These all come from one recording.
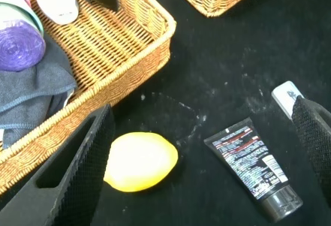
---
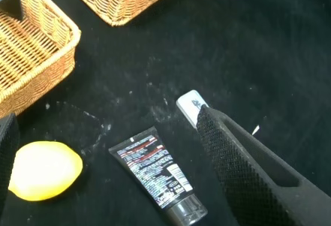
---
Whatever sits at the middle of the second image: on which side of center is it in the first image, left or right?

Right.

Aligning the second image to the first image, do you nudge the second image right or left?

Right.

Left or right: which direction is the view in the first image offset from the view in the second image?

Left.

